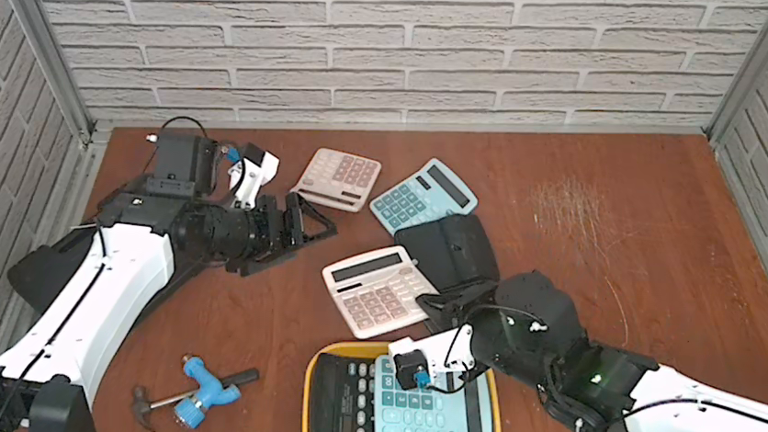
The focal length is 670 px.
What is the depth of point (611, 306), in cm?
100.2
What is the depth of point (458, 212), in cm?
107.1
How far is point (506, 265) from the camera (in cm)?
104.6
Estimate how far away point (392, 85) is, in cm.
119.7
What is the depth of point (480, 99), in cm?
122.2
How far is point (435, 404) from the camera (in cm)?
84.1
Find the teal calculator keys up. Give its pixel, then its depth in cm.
(434, 192), 110.4 cm
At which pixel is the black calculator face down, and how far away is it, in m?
(460, 250), 1.014 m
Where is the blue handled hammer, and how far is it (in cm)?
(191, 409), 86.2 cm
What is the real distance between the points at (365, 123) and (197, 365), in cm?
55.8
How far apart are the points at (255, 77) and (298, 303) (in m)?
0.429
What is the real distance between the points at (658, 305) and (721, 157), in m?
0.427
